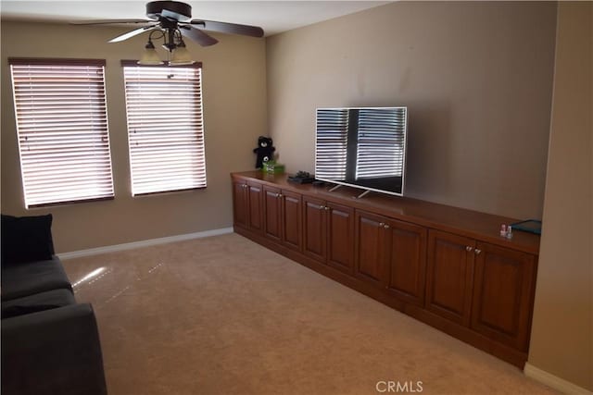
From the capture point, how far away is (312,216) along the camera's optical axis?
430 centimetres

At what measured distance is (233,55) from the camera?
5.48 meters

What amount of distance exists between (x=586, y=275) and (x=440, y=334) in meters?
1.09

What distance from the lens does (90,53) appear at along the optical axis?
467cm

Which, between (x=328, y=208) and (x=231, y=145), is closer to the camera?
(x=328, y=208)

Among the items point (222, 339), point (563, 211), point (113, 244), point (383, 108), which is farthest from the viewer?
point (113, 244)

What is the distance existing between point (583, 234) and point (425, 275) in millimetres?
1115

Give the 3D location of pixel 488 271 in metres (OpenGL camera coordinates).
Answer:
(1.20, -0.46, -2.79)

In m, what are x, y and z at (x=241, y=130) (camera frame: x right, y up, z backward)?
(-0.70, 0.85, -5.71)

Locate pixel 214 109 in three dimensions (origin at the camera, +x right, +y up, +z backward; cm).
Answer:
(-100, 108, -548)

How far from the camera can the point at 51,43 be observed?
449cm

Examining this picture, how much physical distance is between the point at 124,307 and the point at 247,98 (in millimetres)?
3083

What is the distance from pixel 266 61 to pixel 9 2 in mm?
2878

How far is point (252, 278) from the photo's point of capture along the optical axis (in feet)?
13.7

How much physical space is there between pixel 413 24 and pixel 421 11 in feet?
0.38

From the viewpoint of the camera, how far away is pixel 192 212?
18.2ft

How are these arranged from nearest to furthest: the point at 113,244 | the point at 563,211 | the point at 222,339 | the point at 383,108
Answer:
the point at 563,211 → the point at 222,339 → the point at 383,108 → the point at 113,244

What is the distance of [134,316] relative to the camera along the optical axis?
3.45 metres

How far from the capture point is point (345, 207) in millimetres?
3883

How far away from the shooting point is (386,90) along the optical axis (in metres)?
4.05

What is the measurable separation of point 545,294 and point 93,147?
443 centimetres

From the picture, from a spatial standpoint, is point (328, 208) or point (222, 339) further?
point (328, 208)

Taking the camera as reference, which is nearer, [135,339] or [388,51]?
[135,339]
